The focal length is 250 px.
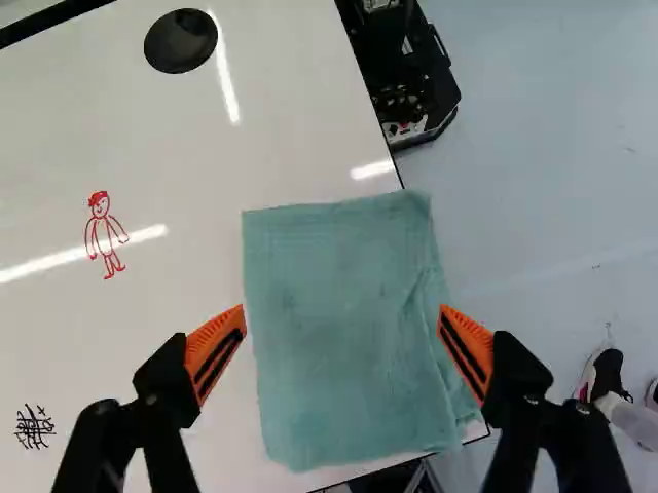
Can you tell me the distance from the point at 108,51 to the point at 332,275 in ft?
1.251

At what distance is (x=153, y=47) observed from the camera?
0.919 ft

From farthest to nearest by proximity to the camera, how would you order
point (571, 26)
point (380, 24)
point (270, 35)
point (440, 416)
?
point (571, 26) → point (380, 24) → point (270, 35) → point (440, 416)

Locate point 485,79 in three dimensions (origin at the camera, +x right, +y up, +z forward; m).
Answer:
(0.671, 0.796, 1.097)

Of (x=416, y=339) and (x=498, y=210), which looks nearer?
(x=416, y=339)

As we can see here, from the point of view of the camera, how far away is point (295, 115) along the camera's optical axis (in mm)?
266

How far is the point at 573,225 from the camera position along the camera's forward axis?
1023mm

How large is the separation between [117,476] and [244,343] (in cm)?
14.7

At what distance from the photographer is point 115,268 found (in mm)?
251

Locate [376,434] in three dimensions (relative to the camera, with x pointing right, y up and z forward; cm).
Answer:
(3.4, -16.1, 21.6)

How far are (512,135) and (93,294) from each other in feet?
4.697

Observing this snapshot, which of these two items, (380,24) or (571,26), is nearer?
(380,24)

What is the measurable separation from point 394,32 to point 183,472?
112.3 centimetres

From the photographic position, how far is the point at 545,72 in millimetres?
1102

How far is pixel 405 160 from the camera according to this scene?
1.044 m

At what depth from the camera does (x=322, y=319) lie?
228 millimetres

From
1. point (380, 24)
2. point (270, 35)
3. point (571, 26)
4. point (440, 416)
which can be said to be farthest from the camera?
point (571, 26)

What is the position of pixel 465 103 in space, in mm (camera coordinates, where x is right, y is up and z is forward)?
(566, 675, 1083)

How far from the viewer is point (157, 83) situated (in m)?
0.275

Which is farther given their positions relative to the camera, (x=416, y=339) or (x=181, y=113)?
(x=181, y=113)

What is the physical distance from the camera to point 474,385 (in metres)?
0.131

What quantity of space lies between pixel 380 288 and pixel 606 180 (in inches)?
56.86

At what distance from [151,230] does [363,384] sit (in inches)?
10.36
